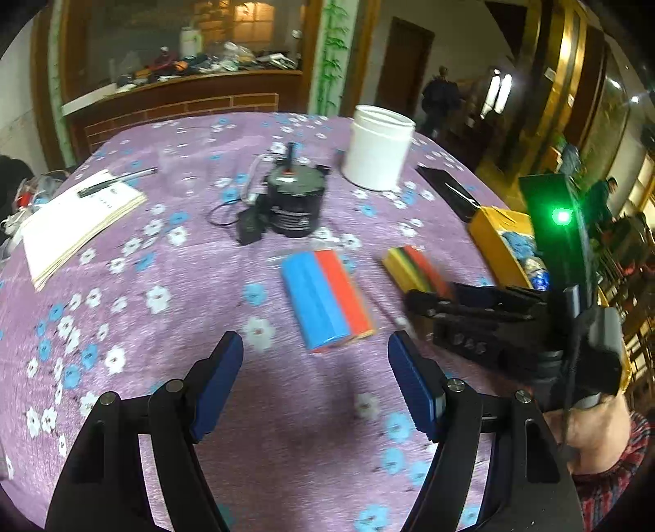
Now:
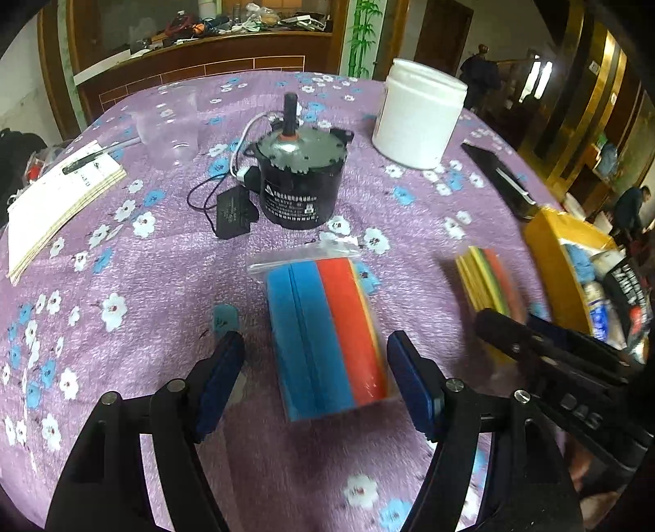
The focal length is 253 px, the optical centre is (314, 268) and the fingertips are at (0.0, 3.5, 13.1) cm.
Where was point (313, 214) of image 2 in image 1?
[307, 225]
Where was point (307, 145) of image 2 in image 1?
[300, 177]
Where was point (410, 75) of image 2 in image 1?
[369, 120]
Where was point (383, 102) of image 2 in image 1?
[349, 141]
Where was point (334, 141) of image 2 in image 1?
[318, 174]
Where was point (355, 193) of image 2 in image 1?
[333, 211]
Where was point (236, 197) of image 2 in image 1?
[252, 215]
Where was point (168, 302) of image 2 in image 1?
[207, 288]
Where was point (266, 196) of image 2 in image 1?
[272, 214]
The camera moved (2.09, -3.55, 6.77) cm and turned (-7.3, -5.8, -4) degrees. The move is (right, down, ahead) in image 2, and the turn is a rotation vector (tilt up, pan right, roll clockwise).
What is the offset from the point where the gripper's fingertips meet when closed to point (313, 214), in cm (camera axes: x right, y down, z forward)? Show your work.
In image 1: (307, 225)
Lens distortion: small
Without the rotation = (307, 225) rotated by (7.3, 5.8, 4) degrees = (337, 191)
Shift in x = 337 - 313 = 24 px
Pixels from centre = 337 - 314 = 23 px
Depth = (focal length × move right - pixels from centre × move ahead) / shift = (253 × 2.09 - 23 × 6.77) / 24 = (528.77 - 155.71) / 24 = 373.06 / 24 = 15.5 cm
Right of the camera = (x - centre x) × depth / focal length = (313 - 314) × 15.5 / 253 = -0.1 cm
Down from the camera = (y - centre y) × depth / focal length = (214 - 268) × 15.5 / 253 = -3.3 cm
From the fingertips = (right, down, depth) - fingertips = (-0.1, -3.3, 15.5) - (0.0, 3.5, 13.1) = (-0.1, -6.8, 2.4) cm
Between the fingers? no
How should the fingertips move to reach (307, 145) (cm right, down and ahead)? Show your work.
In image 1: (300, 177)
Lens distortion: small
Without the rotation = (300, 177) rotated by (7.3, 5.8, 4) degrees = (334, 139)
Shift in x = 334 - 307 = 27 px
Pixels from centre = 334 - 314 = 20 px
Depth = (focal length × move right - pixels from centre × move ahead) / shift = (253 × 2.09 - 20 × 6.77) / 27 = (528.77 - 135.4) / 27 = 393.37 / 27 = 14.6 cm
Right of the camera ≈ -0.5 cm
Down from the camera ≈ -7.8 cm
From the fingertips = (right, down, depth) - fingertips = (-0.5, -7.8, 14.6) - (0.0, 3.5, 13.1) = (-0.5, -11.3, 1.5) cm
Between the fingers? no
